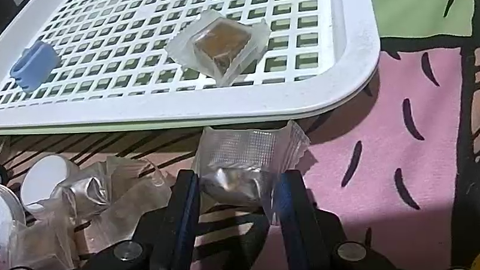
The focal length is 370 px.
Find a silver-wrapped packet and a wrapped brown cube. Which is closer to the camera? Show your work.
Silver-wrapped packet: at (249, 161), depth: about 12.1 cm
Wrapped brown cube: at (220, 44), depth: about 18.0 cm
Comparison: 12.1 < 18.0
Closer: silver-wrapped packet
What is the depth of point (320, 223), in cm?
9.1
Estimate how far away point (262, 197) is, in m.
0.12
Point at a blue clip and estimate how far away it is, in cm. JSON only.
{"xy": [35, 65], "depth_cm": 24.3}
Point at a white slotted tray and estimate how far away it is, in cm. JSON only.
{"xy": [354, 20], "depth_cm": 15.1}
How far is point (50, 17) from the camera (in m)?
0.35
